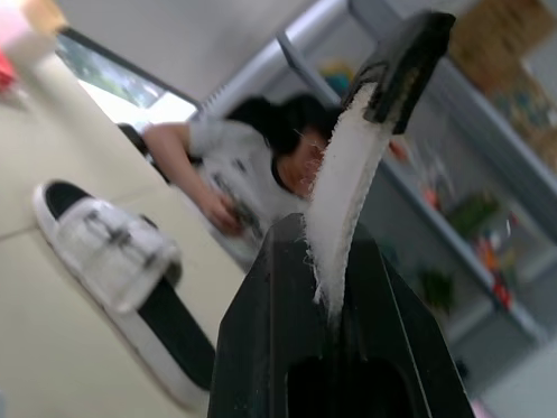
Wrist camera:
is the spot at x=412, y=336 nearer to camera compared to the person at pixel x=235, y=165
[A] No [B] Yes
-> B
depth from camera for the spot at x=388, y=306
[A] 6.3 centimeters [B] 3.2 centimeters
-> A
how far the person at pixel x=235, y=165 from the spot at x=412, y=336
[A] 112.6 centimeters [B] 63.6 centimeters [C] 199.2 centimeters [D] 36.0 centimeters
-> A
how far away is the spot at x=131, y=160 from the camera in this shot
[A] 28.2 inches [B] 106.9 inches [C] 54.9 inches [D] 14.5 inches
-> A
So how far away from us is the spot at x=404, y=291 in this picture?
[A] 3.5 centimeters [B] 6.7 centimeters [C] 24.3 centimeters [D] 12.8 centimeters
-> B
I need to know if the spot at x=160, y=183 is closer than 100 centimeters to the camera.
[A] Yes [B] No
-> A
